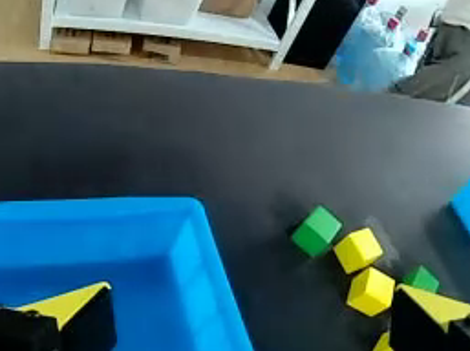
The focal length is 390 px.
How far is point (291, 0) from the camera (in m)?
1.71
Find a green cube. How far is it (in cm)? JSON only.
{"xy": [317, 233], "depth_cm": 33.4}
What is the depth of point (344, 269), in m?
0.35
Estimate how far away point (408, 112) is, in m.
0.63
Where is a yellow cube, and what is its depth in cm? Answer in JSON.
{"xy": [370, 297], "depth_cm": 30.8}
